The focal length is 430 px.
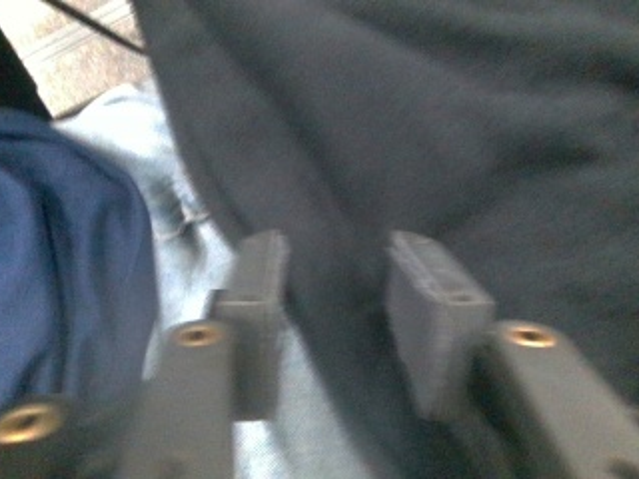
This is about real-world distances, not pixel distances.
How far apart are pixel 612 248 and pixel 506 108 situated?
0.055 m

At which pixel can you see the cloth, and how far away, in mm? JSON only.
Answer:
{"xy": [524, 120], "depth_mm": 145}

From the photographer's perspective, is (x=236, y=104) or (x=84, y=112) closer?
(x=236, y=104)

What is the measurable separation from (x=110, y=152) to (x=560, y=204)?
0.244 meters

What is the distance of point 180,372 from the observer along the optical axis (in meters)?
0.061

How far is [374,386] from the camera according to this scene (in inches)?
4.45

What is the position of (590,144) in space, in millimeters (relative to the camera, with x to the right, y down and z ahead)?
(88, -31, 145)

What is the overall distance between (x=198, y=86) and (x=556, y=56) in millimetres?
131

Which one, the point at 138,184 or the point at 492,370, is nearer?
the point at 492,370

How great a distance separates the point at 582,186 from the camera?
0.141 m

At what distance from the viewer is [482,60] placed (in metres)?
0.162

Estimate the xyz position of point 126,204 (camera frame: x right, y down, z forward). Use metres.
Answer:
(-0.098, -0.018, 0.214)

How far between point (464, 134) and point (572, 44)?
5.3 centimetres

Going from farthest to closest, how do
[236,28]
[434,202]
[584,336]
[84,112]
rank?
1. [84,112]
2. [236,28]
3. [434,202]
4. [584,336]

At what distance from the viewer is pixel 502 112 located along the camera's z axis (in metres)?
0.148

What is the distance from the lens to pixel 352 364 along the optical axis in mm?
118

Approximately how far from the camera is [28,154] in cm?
22.6

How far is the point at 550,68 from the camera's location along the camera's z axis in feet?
0.518
